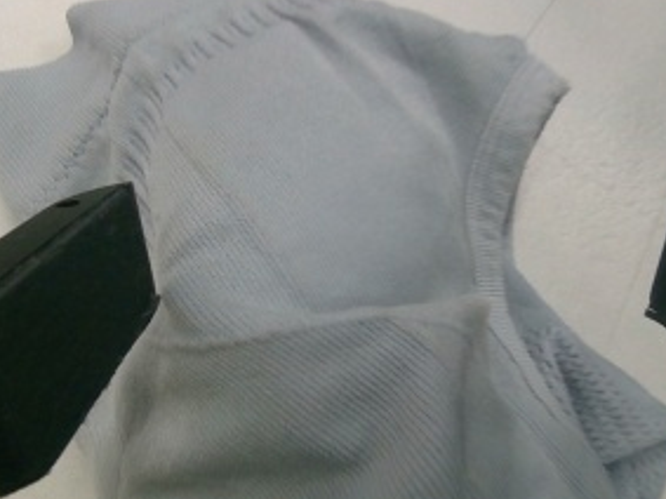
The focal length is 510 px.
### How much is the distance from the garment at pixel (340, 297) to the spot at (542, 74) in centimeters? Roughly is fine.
~9 centimetres.

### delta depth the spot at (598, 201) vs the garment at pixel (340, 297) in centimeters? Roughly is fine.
~12 centimetres.

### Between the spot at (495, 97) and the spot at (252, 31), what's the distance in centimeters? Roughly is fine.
~7 centimetres.

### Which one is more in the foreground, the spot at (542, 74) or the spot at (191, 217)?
The spot at (191, 217).

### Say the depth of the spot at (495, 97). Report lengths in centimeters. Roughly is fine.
~13 centimetres.

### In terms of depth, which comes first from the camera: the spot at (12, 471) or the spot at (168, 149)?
The spot at (12, 471).

